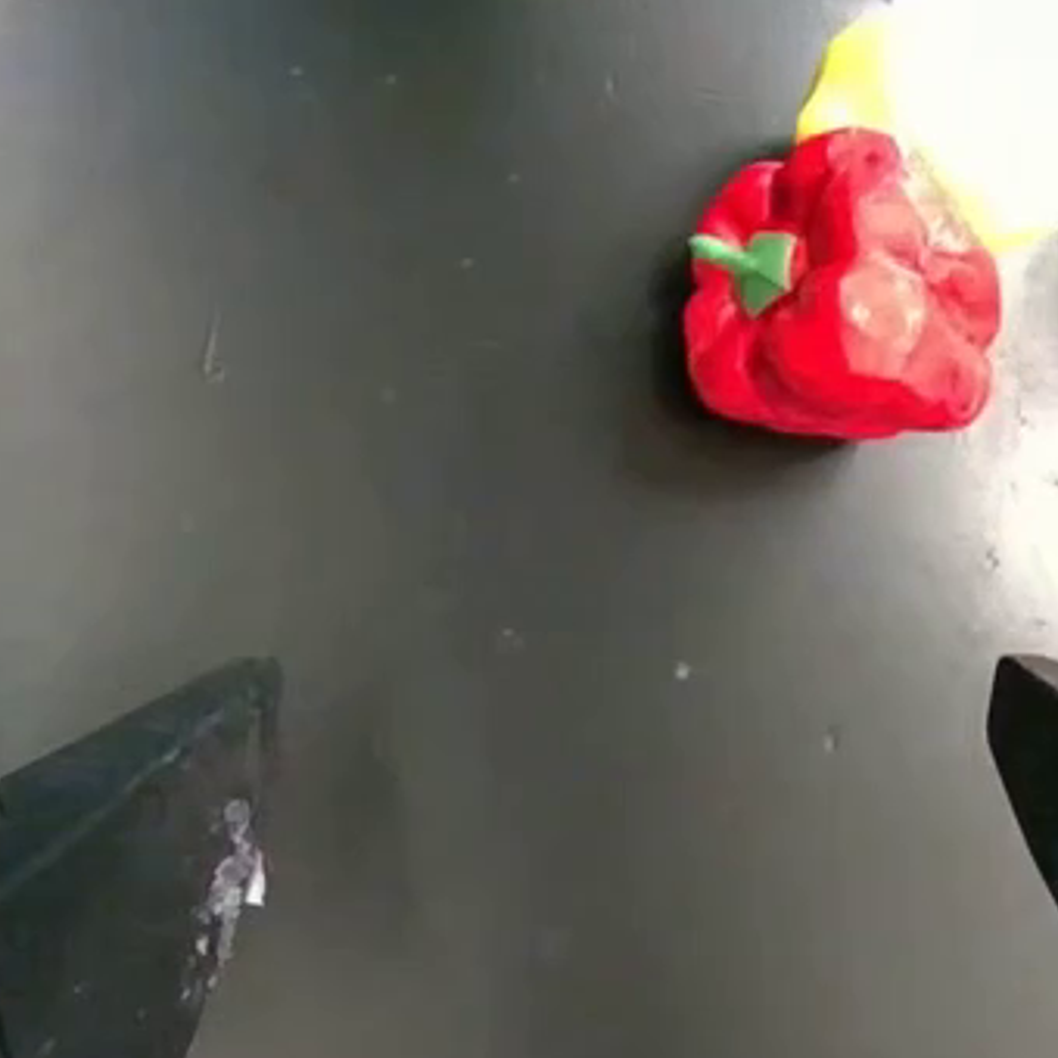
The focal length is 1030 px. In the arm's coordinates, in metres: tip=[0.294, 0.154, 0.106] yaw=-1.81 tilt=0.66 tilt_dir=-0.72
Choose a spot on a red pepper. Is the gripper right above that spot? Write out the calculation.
Red pepper: at (838, 284)
Going straight down, the gripper lands at: (435, 746)
Gap right in the picture ≈ 0.071 m
Gap up in the picture ≈ 0.096 m
Picture right, in the arm's axes = (cos(yaw), sin(yaw)) = (cos(-1.81), sin(-1.81)) = (-0.237, -0.972)
Picture up, in the arm's axes = (-sin(yaw), cos(yaw)) = (0.972, -0.237)
Move = gap right * picture right + gap up * picture up = 0.071 * (-0.237, -0.972) + 0.096 * (0.972, -0.237) = (0.076, -0.092) m
New position = tip + move = (0.294, 0.154) + (0.076, -0.092) = (0.370, 0.062) m
Length of the move = sqrt(0.076^2 + (-0.092)^2) = 0.119 m
Lined up (within 0.02 m)? 0.119 >= 0.02, so no
